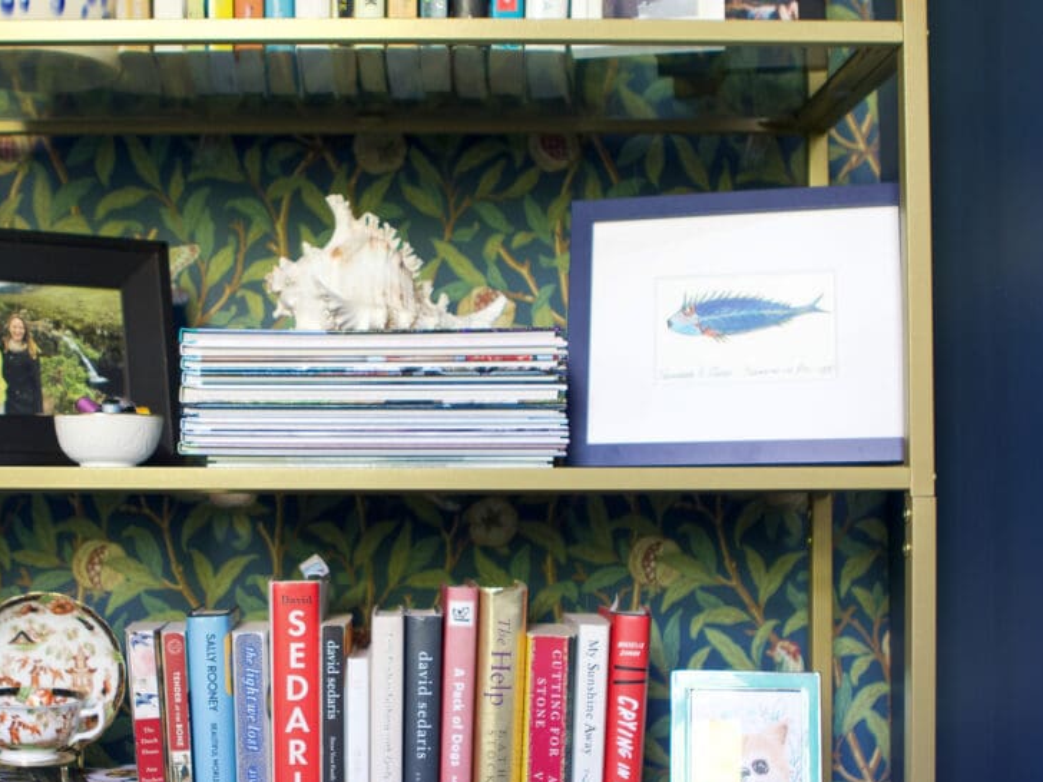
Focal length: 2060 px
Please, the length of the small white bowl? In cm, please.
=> 8 cm
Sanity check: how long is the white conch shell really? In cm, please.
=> 18 cm
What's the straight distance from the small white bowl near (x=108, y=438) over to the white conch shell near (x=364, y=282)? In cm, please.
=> 23 cm
